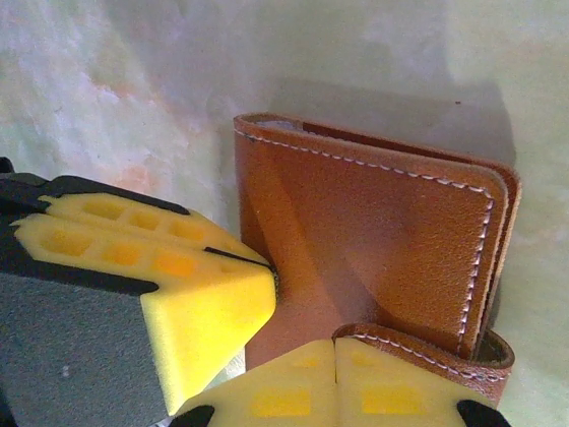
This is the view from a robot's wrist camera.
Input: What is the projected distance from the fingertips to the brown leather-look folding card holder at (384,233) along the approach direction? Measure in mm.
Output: Approximately 7mm
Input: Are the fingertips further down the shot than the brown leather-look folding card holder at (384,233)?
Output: Yes
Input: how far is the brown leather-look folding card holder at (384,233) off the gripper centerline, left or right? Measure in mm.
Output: Right by 11mm
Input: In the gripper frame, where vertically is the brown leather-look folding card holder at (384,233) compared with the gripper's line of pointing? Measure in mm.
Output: Up by 30mm
